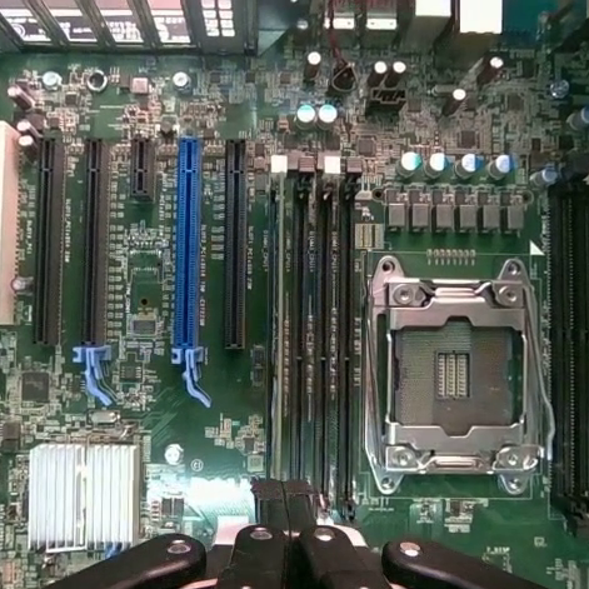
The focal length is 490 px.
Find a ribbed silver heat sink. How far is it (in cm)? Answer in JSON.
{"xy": [84, 495], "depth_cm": 20.5}
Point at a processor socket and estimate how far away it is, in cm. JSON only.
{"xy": [454, 370], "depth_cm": 21.5}
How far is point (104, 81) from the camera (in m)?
0.22
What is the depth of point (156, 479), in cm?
21.4
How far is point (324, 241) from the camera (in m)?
0.22
